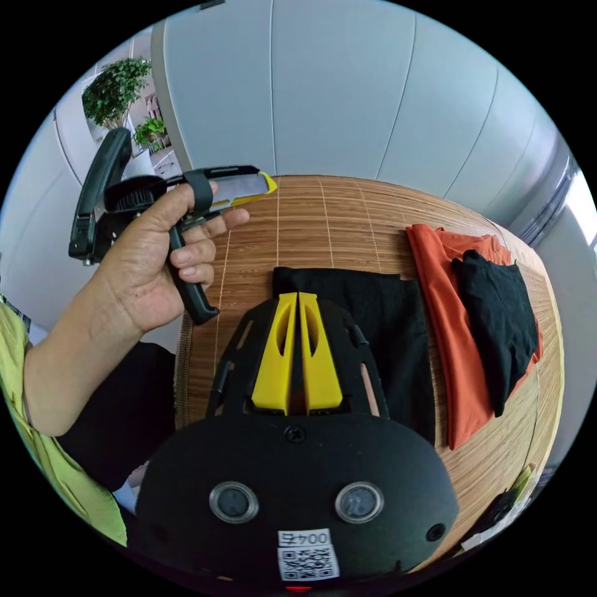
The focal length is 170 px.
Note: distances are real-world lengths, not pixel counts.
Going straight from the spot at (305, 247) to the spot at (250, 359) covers 19.2cm.
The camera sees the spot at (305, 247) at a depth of 23.4cm.
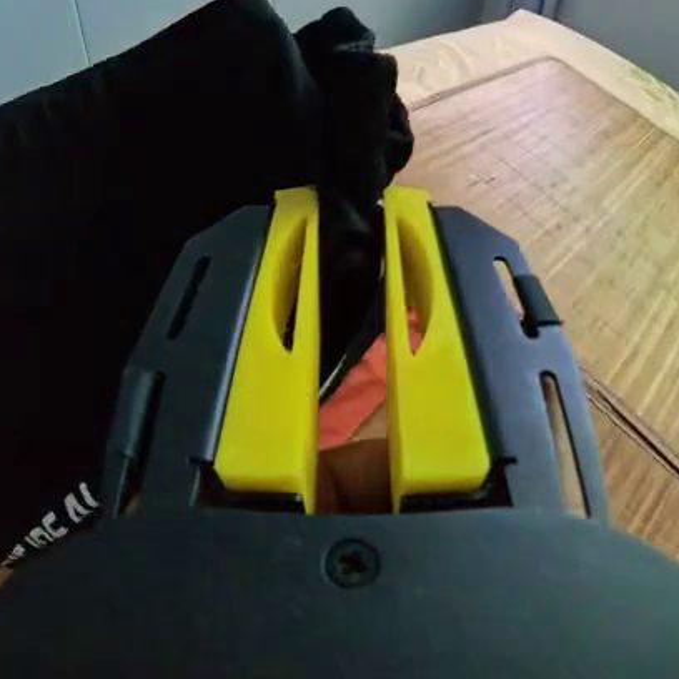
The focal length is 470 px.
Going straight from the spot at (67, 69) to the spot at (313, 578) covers 133.8cm.
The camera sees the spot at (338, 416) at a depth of 41.8cm.
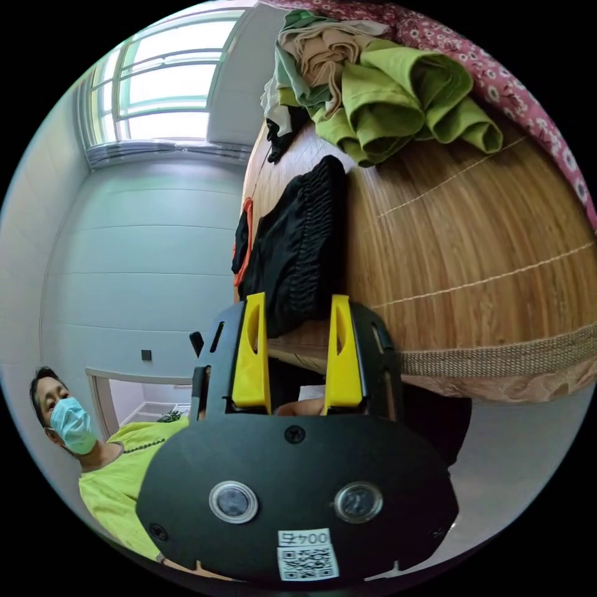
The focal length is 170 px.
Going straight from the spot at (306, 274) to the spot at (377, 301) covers 7.9cm.
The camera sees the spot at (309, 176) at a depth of 18.8cm.
